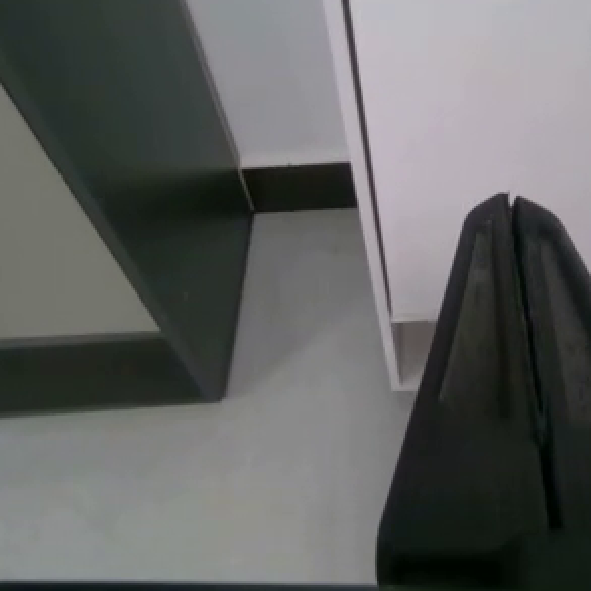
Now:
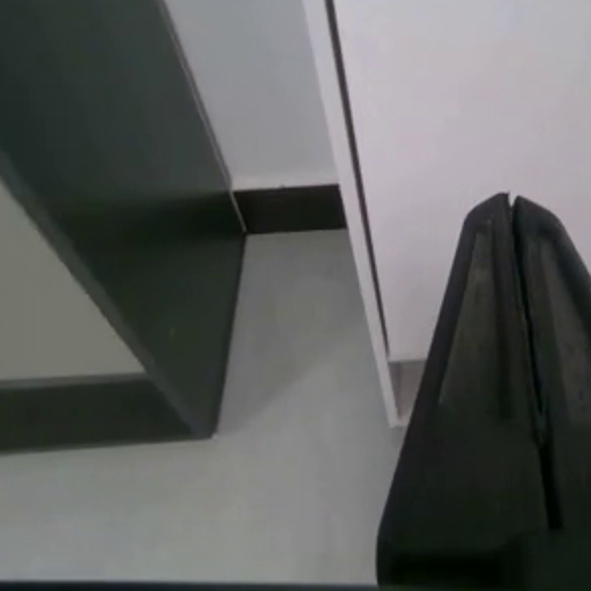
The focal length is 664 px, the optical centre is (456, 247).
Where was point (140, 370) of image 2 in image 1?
[155, 329]
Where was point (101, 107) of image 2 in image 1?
[122, 78]
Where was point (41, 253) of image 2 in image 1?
[67, 210]
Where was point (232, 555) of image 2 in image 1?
[242, 511]
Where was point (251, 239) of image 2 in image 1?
[258, 217]
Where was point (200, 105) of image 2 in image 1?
[211, 85]
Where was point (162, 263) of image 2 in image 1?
[176, 230]
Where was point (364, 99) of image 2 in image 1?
[369, 59]
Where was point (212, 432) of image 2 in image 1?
[222, 396]
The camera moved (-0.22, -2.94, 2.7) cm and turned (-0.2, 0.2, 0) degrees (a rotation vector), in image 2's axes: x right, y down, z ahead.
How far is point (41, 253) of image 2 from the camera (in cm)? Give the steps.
In image 1: (67, 210)
Lens distortion: small
Corrected for the turn = (67, 210) rotated by (0.2, -0.2, 0) degrees = (64, 208)
Disparity in y = 208 - 253 = -45 px
Pixels from centre = 208 - 247 = -39 px
Depth = (focal length × move down - pixels from centre × move ahead) / disparity = (664 × (-2.94) - (-39) × 2.7) / (-45) = (-1952.16 - (-105.3)) / (-45) = -1846.86 / (-45) = 41.0 cm
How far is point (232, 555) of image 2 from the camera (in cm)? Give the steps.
In image 1: (242, 511)
Lens distortion: small
Corrected for the turn = (242, 511) rotated by (0.2, -0.2, 0) degrees = (240, 509)
Disparity in y = 509 - 555 = -46 px
Pixels from centre = 509 - 247 = 262 px
Depth = (focal length × move down - pixels from centre × move ahead) / disparity = (664 × (-2.94) - 262 × 2.7) / (-46) = (-1952.16 - 707.4) / (-46) = -2659.56 / (-46) = 57.8 cm
